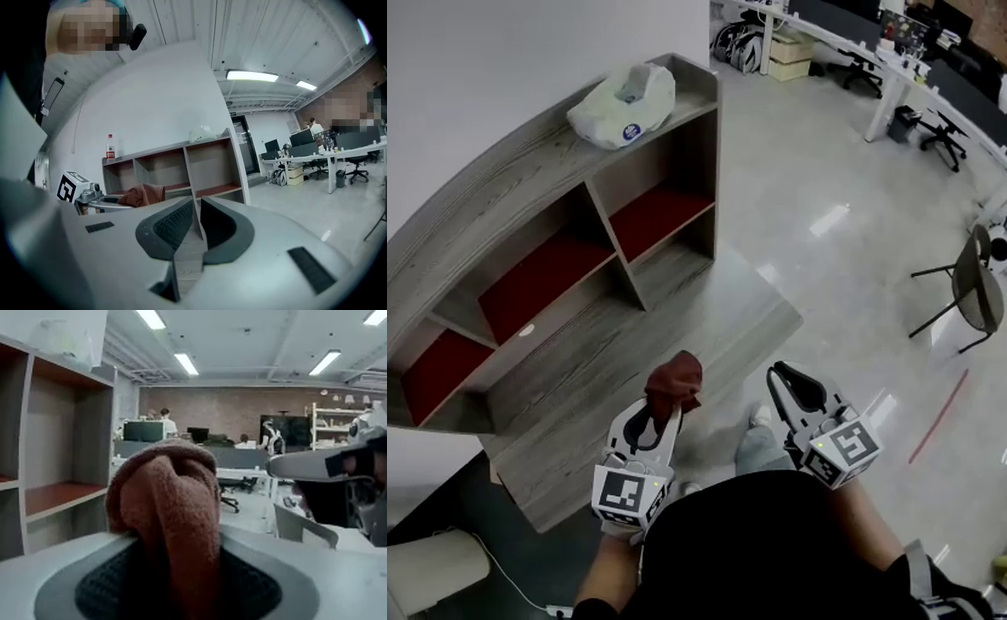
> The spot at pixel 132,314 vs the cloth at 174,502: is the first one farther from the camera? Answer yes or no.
yes
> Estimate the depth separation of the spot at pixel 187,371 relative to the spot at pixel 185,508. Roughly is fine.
398cm
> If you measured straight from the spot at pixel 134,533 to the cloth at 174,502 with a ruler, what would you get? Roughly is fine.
3cm
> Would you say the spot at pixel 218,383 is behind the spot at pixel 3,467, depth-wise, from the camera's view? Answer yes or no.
yes
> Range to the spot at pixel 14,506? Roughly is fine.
27cm
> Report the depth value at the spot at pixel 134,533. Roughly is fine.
10cm
